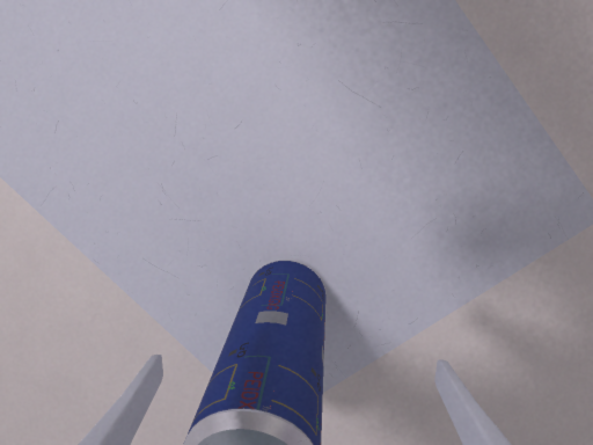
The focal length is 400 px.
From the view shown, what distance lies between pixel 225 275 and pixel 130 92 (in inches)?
5.09

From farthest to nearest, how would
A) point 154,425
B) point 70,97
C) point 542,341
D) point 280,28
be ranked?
point 154,425
point 542,341
point 70,97
point 280,28

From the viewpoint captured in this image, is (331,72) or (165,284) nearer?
(331,72)

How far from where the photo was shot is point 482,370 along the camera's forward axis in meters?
0.280

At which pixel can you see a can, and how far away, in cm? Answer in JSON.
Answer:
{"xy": [269, 365], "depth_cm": 16.4}

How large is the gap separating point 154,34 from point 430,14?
5.95 inches

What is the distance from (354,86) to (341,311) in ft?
0.481

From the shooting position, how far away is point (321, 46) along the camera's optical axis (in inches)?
8.57

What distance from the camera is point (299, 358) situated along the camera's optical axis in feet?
0.574

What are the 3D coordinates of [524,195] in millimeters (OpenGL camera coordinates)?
(136, 16, -235)

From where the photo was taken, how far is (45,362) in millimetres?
312

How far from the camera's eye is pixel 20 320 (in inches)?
11.83

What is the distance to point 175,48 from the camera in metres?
0.224

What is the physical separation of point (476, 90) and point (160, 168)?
0.192 metres

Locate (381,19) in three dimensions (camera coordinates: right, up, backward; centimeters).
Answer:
(4.5, 10.8, -21.1)

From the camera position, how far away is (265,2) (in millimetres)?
213

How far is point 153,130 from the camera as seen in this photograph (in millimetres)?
242

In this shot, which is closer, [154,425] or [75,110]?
[75,110]
